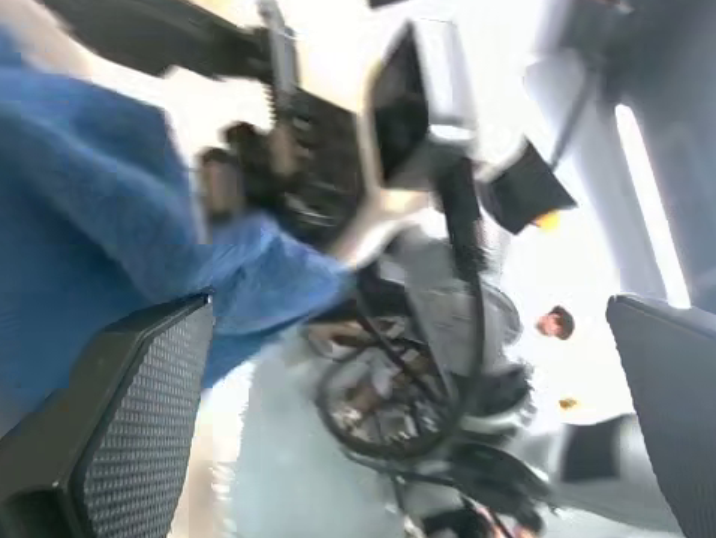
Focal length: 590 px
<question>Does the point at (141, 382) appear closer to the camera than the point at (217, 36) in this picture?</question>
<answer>Yes</answer>
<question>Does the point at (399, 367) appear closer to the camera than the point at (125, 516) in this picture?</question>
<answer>No</answer>
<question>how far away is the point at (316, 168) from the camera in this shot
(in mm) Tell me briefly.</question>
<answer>Close to 185mm.</answer>
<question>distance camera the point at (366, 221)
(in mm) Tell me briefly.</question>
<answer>About 201mm from the camera.</answer>
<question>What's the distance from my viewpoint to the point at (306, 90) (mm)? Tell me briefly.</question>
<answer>Maybe 197mm.</answer>
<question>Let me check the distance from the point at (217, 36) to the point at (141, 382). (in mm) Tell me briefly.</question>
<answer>approx 148mm</answer>
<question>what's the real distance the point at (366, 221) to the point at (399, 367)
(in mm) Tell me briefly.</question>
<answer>Looks like 122mm.</answer>
